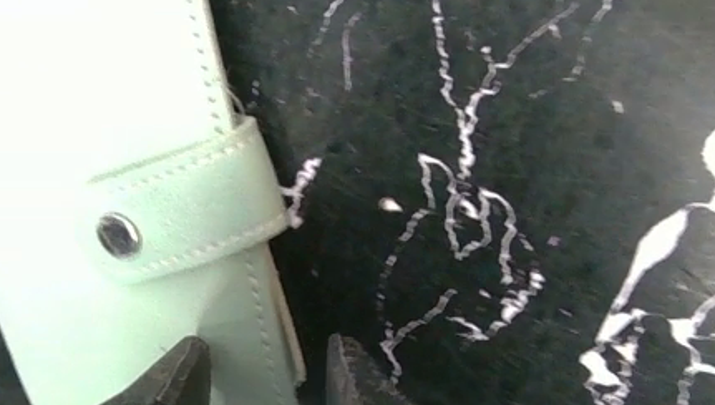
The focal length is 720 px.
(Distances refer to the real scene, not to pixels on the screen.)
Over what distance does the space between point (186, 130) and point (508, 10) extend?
6.1 cm

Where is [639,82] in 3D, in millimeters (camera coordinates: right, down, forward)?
(46, -20, 125)

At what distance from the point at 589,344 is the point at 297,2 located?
86 mm

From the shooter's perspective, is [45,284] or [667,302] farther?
[45,284]

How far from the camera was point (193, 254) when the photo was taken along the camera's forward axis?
0.453 feet

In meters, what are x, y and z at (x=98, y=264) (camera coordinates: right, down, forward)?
(-0.053, 0.013, 0.143)

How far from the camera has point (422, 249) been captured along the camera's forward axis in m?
0.145

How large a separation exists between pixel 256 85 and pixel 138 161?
28 millimetres

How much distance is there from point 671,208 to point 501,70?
0.124ft

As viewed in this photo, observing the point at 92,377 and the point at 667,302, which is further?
the point at 92,377

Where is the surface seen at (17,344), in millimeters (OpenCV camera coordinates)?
(-82, 34, 165)

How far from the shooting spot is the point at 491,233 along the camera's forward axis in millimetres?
140

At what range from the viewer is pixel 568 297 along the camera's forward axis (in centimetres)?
13.9

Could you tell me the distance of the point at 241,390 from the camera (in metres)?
0.151

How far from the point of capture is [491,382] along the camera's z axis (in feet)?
0.488

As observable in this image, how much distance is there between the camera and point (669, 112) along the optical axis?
125mm

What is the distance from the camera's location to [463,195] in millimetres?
139

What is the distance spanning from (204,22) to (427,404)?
0.297ft

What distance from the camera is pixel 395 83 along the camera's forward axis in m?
0.137
